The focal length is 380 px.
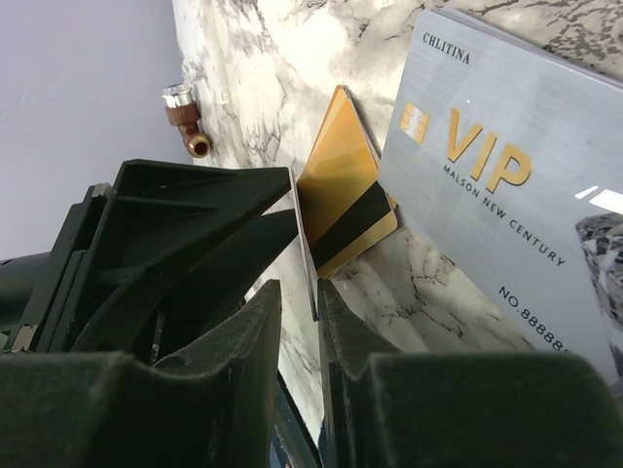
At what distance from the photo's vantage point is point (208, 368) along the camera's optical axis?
0.217 feet

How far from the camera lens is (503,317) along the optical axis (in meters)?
0.102

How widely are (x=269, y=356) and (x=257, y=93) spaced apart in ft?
0.661

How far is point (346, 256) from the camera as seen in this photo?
17.3 cm

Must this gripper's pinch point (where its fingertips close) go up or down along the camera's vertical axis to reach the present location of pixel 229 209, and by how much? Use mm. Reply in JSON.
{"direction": "up", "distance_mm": 32}

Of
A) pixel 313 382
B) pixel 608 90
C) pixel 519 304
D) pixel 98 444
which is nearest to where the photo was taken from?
pixel 98 444

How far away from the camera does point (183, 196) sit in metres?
0.185

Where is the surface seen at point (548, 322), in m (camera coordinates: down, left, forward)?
(0.019, -0.052, 0.083)

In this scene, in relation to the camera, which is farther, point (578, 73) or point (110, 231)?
point (110, 231)

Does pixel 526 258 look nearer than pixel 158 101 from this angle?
Yes

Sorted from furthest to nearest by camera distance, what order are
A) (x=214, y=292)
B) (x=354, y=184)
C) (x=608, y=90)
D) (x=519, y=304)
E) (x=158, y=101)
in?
1. (x=158, y=101)
2. (x=214, y=292)
3. (x=354, y=184)
4. (x=519, y=304)
5. (x=608, y=90)

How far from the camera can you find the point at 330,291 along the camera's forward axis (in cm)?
12.4

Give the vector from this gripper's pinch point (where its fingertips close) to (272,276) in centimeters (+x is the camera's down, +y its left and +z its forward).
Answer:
(1.3, 2.8, 16.2)

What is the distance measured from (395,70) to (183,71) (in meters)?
0.484

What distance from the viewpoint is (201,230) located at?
16.7 centimetres

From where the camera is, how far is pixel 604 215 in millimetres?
69

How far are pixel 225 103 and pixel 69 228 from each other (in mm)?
211

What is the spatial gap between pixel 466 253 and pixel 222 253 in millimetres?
145

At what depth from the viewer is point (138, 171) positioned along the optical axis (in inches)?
7.29

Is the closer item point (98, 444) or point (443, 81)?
point (98, 444)

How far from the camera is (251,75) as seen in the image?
258 millimetres

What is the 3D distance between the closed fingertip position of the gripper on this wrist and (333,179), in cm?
5.0

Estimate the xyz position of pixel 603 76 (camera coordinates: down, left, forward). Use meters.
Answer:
(-0.029, -0.052, 0.068)

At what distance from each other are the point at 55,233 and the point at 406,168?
694mm

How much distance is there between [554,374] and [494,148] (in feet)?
0.220

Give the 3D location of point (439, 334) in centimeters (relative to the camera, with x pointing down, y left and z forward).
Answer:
(3.4, -4.3, 12.9)

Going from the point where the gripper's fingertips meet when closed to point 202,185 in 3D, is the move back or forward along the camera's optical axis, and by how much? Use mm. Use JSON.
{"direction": "forward", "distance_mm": 39}
